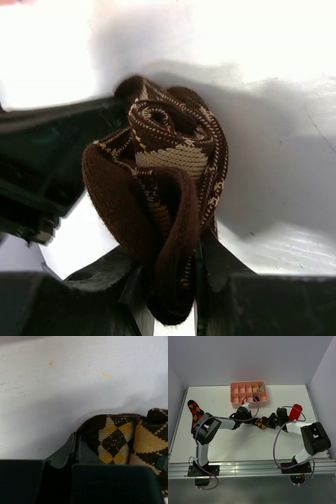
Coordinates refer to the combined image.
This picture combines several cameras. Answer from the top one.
State the lateral offset of the roll at pixel (x=166, y=146) with respect to the gripper tips. (in mm) Use signs: + is right.
-2
